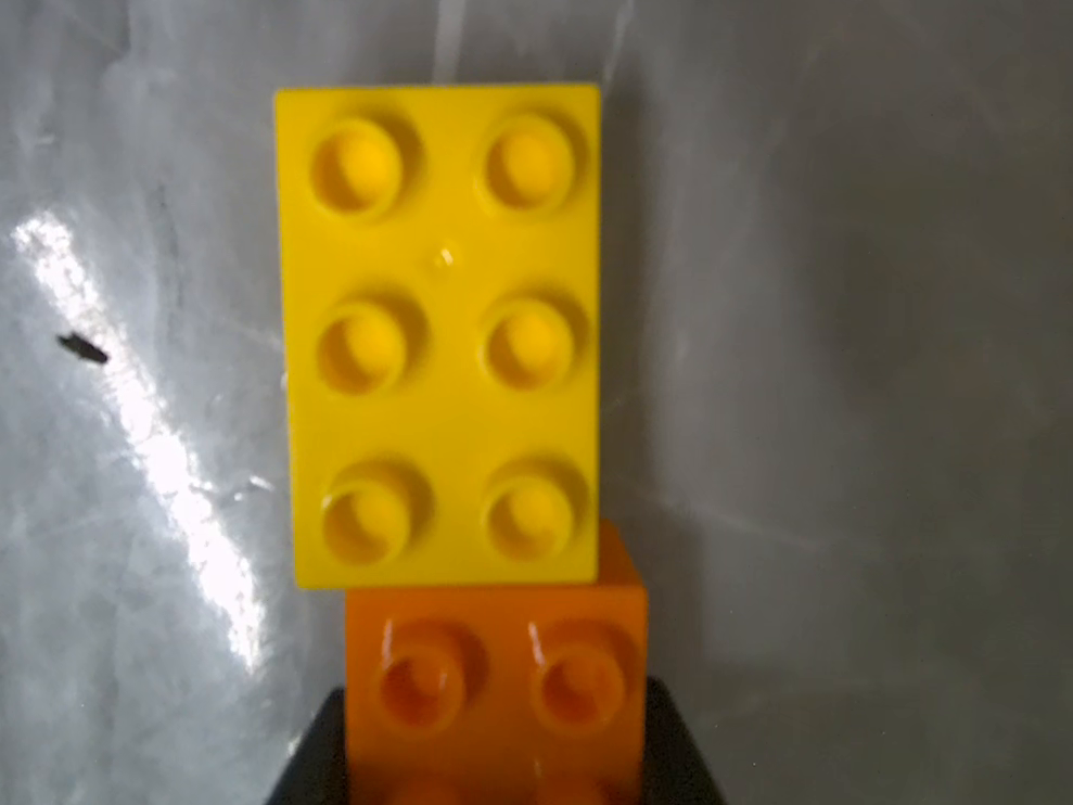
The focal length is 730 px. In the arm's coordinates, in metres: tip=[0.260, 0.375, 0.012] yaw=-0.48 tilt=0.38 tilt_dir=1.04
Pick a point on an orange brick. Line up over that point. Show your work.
Orange brick: at (498, 751)
Going straight down, the gripper lands at: (468, 733)
Error right in the picture ≈ 0.003 m
Error up in the picture ≈ 0.010 m (measured parallel to the ground, though from here the point appears below the landing spot)
Picture right, in the arm's axes = (cos(yaw), sin(yaw)) = (cos(-0.48), sin(-0.48)) = (0.887, -0.462)
Picture up, in the arm's axes = (-sin(yaw), cos(yaw)) = (0.462, 0.887)
Move = error right · picture right + error up · picture up = 0.003 · (0.887, -0.462) + 0.010 · (0.462, 0.887) = (0.007, 0.007) m
Target = tip + move = (0.260, 0.375) + (0.007, 0.007) = (0.267, 0.382) m
Distance to move = √(0.007² + 0.007²) = 0.010 m
Lined up before the move (within 0.02 m)? 0.010 < 0.02, so yes
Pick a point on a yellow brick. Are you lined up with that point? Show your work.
Yellow brick: at (442, 332)
Going straight down, the gripper lands at: (468, 733)
Error right in the picture ≈ -0.003 m
Error up in the picture ≈ 0.050 m
Picture right, in the arm's axes = (cos(yaw), sin(yaw)) = (cos(-0.48), sin(-0.48)) = (0.887, -0.462)
Picture up, in the arm's axes = (-sin(yaw), cos(yaw)) = (0.462, 0.887)
Move = error right · picture right + error up · picture up = -0.003 · (0.887, -0.462) + 0.050 · (0.462, 0.887) = (0.020, 0.046) m
Target = tip + move = (0.260, 0.375) + (0.020, 0.046) = (0.280, 0.421) m
Distance to move = √(0.020² + 0.046²) = 0.050 m
Lined up (within 0.02 m)? 0.050 ≥ 0.02, so no
